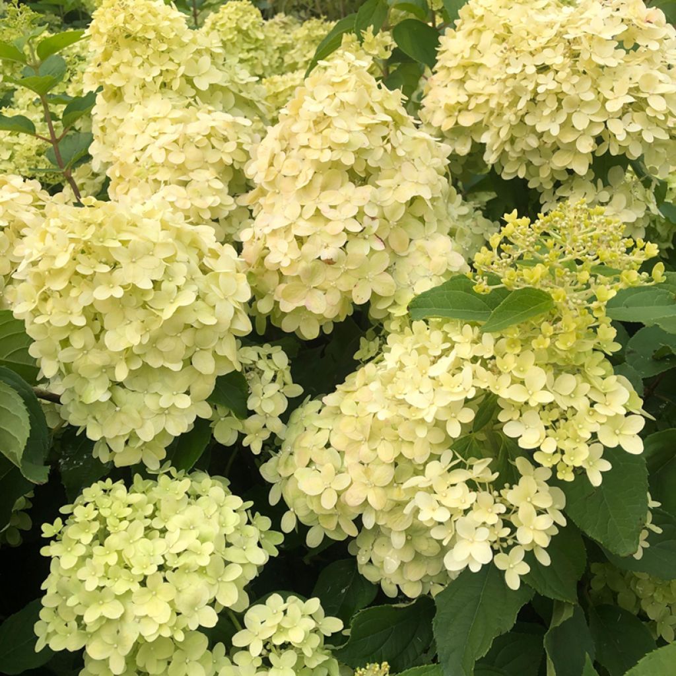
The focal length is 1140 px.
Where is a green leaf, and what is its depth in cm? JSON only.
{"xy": [611, 502], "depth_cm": 69.6}
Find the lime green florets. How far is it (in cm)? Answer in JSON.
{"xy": [129, 319], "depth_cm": 74.0}
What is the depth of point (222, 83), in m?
0.989
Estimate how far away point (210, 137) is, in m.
0.905
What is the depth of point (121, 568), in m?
0.715
